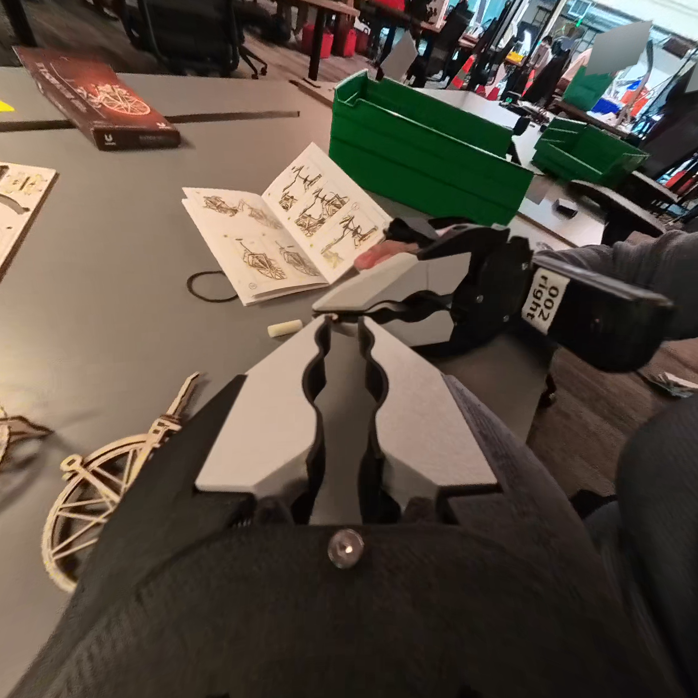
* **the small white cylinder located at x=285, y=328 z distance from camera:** 24 centimeters
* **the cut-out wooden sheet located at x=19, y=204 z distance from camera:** 25 centimeters
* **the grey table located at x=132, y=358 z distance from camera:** 20 centimeters
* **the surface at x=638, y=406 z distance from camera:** 142 centimeters
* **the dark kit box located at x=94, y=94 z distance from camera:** 36 centimeters
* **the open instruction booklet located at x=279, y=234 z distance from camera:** 31 centimeters
